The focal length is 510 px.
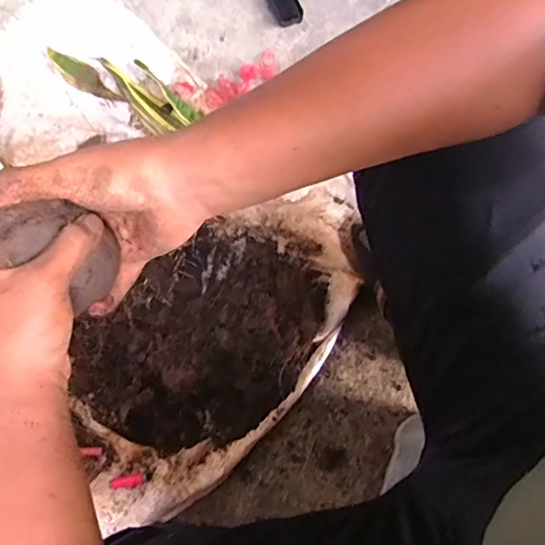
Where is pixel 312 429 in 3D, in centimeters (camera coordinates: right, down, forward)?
(6.2, 24.6, 78.7)

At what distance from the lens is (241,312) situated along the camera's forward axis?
77.1cm

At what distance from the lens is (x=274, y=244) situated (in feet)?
2.758

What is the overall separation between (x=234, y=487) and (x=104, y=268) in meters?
0.533

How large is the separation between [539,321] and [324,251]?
43.0 cm

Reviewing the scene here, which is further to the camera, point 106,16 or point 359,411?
point 106,16

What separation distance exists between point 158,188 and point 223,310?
46.9 cm

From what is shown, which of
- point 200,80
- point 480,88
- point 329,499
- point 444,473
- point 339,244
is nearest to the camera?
point 480,88

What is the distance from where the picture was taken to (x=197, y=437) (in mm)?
773

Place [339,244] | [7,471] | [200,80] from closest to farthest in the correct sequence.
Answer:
1. [7,471]
2. [339,244]
3. [200,80]

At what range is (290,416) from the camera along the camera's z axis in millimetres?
789

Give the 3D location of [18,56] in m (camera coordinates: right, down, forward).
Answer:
(-0.471, -0.400, 0.938)

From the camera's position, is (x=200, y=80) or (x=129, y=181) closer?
(x=129, y=181)

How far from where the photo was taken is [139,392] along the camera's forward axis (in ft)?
2.524

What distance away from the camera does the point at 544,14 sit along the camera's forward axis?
0.942 feet

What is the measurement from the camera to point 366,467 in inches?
30.24

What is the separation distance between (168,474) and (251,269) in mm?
337

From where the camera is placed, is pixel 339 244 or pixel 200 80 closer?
pixel 339 244

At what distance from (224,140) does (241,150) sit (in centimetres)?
1.2

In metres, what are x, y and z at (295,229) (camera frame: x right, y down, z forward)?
(0.037, -0.069, 0.831)

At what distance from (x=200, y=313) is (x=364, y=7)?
643mm

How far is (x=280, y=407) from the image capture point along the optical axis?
77.6 cm

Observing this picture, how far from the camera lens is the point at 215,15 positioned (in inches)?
37.91
